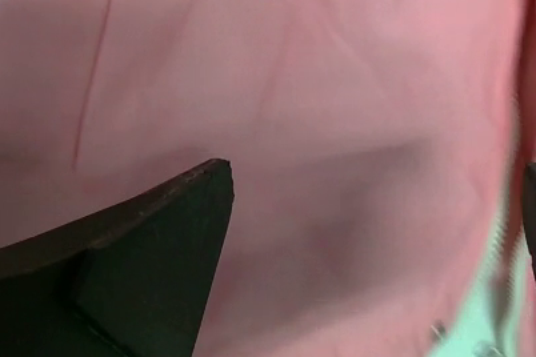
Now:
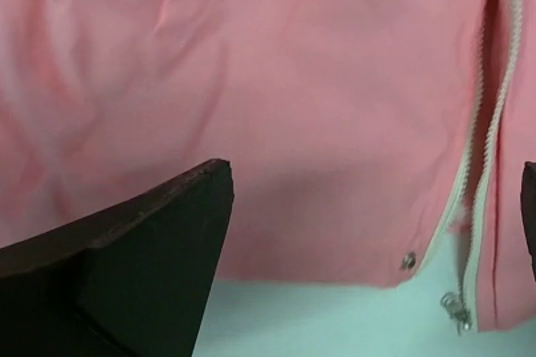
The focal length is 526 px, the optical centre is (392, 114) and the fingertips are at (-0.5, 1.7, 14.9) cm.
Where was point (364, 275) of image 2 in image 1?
out of view
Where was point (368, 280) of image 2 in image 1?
out of view
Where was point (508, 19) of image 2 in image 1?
out of view
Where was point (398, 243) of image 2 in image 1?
[424, 320]
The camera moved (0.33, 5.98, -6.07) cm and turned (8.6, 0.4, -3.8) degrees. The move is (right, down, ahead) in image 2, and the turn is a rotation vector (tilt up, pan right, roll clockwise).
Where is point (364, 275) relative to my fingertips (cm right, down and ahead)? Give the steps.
Same point in image 1: out of view, so can't triangulate
Depth by eye ~ 27.4 cm
Right of the camera = (x - centre x) * depth / focal length = (364 - 392) * 27.4 / 526 = -1.5 cm
Down from the camera = (y - centre y) * depth / focal length = (275 - 114) * 27.4 / 526 = 8.4 cm
Offset = (right, down, depth) - fingertips = (-1.5, 8.4, 27.4) - (-0.5, 1.7, 14.9) = (-1.0, 6.7, 12.5) cm
If I closed now, would that point be between the fingertips? no
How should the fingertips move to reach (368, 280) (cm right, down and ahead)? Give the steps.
Same point in image 1: out of view, so can't triangulate
Depth by eye ~ 27.6 cm
Right of the camera = (x - centre x) * depth / focal length = (368 - 392) * 27.6 / 526 = -1.3 cm
Down from the camera = (y - centre y) * depth / focal length = (280 - 114) * 27.6 / 526 = 8.7 cm
Offset = (right, down, depth) - fingertips = (-1.3, 8.7, 27.6) - (-0.5, 1.7, 14.9) = (-0.8, 7.0, 12.7) cm
If I closed now, would that point be between the fingertips? no
